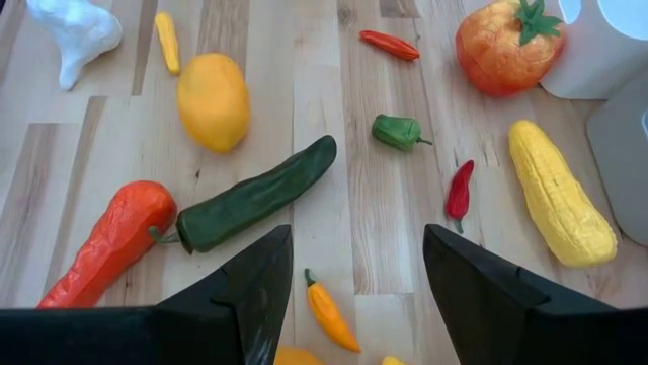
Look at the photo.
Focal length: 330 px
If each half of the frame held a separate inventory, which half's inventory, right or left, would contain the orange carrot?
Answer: Left.
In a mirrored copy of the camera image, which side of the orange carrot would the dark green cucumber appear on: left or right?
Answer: Left.
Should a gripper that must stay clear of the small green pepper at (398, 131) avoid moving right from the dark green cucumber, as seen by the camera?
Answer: Yes.
